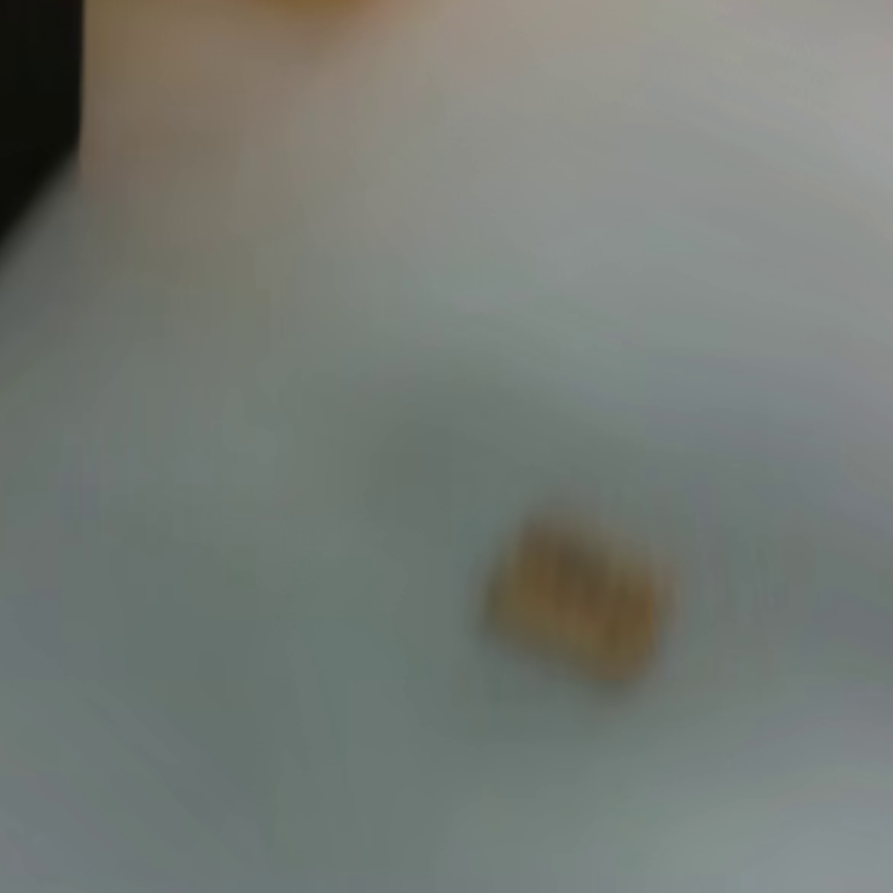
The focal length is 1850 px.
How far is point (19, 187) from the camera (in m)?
0.397
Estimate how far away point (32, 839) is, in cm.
32.7
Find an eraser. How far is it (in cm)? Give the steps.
Pixel: (580, 592)
Opposite edges: (496, 561), (661, 640)
Size in pixels = √((661 − 496)² + (640 − 561)²) = 183 px
Actual size ≈ 3.5 cm
Depth = focal length × actual size / size in pixels = 1850 × 3.5 / 183 = 35.4 cm
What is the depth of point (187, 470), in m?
0.370
